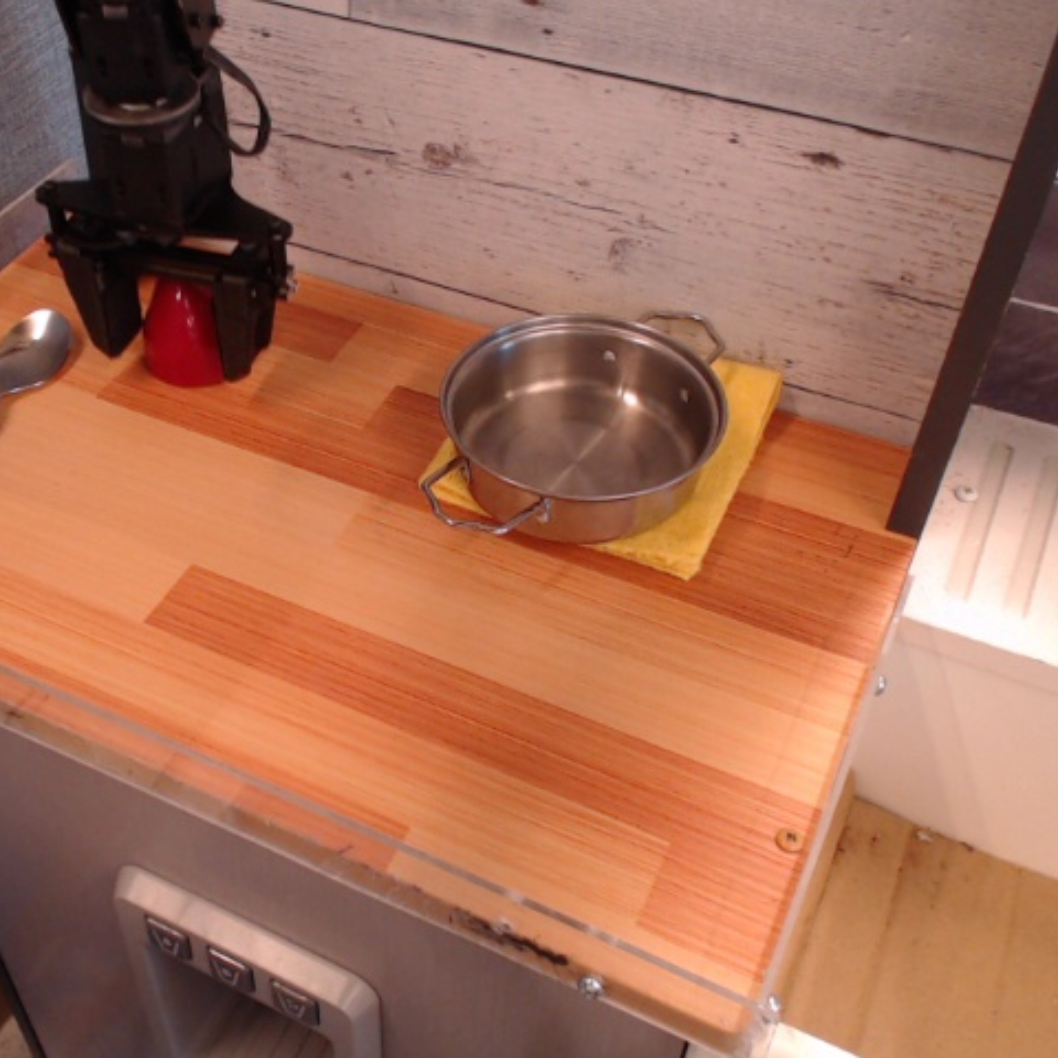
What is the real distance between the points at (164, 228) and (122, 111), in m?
0.046
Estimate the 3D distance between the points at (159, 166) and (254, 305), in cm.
6.1
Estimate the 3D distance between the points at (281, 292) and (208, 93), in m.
0.074
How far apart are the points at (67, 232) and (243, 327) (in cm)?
7.8
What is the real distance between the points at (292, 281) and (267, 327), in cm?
3.4
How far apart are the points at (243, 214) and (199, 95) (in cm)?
4.4
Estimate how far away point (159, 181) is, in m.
0.469
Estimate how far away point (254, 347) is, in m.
0.530
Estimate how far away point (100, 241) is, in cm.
50.9
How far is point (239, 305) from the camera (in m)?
0.492
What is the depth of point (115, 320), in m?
0.534
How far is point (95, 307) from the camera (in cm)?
51.9
